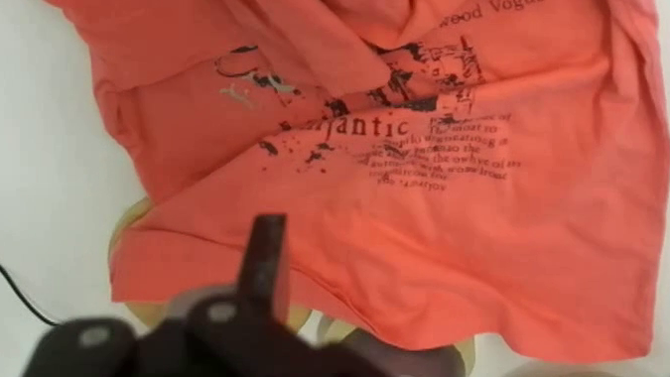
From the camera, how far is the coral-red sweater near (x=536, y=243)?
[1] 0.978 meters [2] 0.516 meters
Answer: 2
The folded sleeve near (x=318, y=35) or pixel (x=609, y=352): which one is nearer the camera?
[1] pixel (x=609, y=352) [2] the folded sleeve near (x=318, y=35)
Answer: 2
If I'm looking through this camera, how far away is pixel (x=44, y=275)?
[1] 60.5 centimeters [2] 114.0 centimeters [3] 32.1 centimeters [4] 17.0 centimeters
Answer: 1
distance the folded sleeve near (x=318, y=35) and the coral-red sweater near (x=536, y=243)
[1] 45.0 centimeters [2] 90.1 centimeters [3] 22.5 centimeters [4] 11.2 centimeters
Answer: 3
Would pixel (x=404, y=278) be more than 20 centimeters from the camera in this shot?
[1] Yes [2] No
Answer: 1
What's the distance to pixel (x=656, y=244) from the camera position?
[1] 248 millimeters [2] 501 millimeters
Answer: 2
